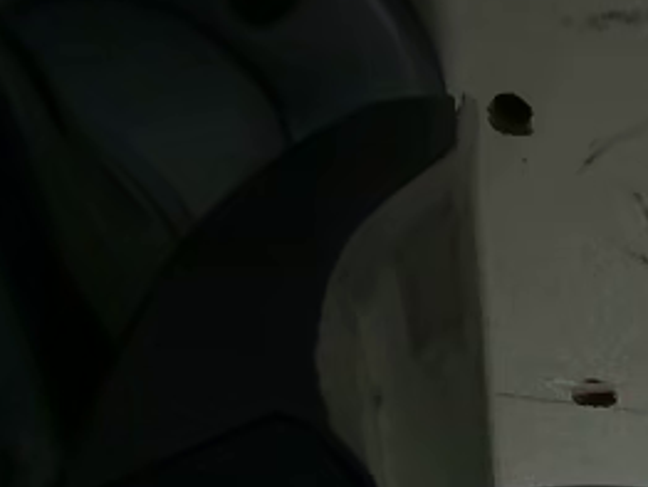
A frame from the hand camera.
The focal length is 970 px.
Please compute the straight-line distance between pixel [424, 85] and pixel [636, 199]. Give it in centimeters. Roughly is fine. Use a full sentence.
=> As the crow flies, pixel [424, 85] to pixel [636, 199] is 5 centimeters.
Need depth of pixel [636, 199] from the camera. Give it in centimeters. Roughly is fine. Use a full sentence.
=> Pixel [636, 199] has a depth from the camera of 18 centimeters.
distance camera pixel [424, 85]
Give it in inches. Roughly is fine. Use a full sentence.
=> Pixel [424, 85] is at a depth of 7 inches.
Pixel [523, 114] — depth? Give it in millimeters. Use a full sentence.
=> From the lens, pixel [523, 114] is about 180 millimeters away.
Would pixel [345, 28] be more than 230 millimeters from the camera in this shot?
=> no
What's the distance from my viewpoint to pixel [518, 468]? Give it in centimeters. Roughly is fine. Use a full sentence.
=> The z-distance from the camera to pixel [518, 468] is 24 centimeters.
